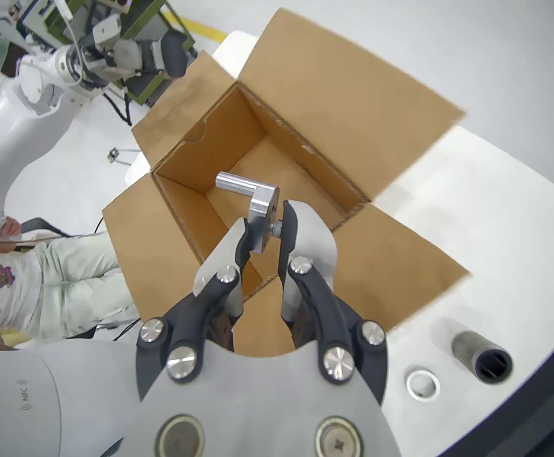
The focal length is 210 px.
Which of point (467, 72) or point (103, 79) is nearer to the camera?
point (103, 79)

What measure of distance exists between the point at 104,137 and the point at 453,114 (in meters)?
2.423

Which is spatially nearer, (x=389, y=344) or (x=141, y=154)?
(x=389, y=344)

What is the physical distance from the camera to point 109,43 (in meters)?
0.238

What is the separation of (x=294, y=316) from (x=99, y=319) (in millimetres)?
983

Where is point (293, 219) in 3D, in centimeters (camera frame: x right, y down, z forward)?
(1.3, -0.1, 11.0)

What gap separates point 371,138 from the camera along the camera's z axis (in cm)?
22.9

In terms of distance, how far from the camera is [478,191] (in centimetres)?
32.4

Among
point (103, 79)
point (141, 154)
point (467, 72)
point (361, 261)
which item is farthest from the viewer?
point (467, 72)

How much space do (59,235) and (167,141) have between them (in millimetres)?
876

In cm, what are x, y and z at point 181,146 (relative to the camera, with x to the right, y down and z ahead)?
(-16.2, -13.8, 38.4)

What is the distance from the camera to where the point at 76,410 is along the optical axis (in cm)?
24.6

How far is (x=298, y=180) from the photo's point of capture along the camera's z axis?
0.445m

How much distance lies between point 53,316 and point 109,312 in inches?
7.24

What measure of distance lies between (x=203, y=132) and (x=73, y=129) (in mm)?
2695

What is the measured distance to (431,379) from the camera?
30.2 centimetres

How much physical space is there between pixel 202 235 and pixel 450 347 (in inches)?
17.91

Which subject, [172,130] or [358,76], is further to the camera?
[172,130]

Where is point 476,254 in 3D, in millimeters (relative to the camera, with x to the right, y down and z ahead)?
(344, 55, 309)

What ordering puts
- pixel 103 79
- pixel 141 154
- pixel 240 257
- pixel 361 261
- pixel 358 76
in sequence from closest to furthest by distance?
pixel 240 257, pixel 361 261, pixel 358 76, pixel 103 79, pixel 141 154

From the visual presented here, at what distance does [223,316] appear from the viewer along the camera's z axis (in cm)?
7.9

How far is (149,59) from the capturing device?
0.991ft

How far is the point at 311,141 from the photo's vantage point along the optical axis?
10.81 inches
